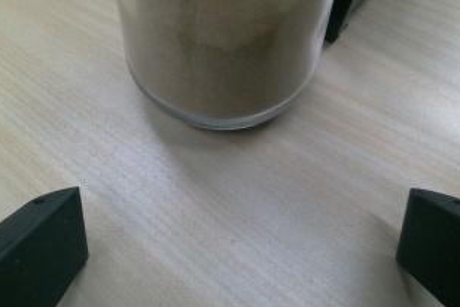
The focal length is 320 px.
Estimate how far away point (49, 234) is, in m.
0.078
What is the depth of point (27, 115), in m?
0.162
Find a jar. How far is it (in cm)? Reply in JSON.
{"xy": [225, 60], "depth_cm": 11.7}
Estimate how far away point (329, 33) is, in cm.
18.1
